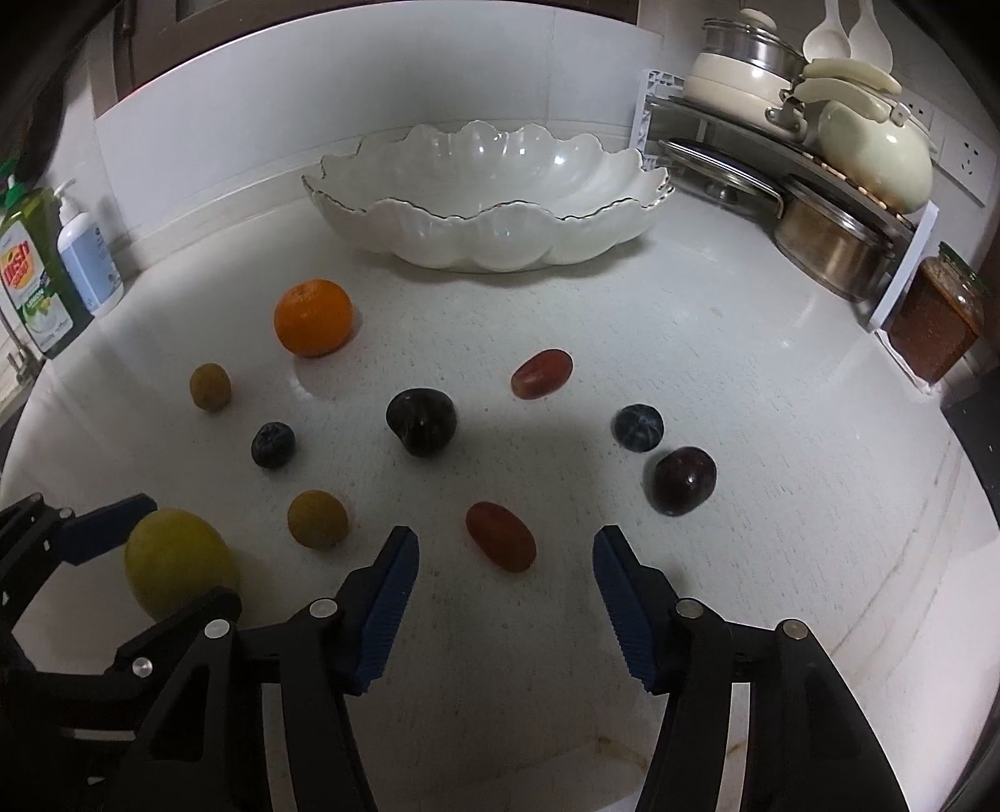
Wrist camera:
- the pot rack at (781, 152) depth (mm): 374
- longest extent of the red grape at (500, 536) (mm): 30
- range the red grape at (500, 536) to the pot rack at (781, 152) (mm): 700
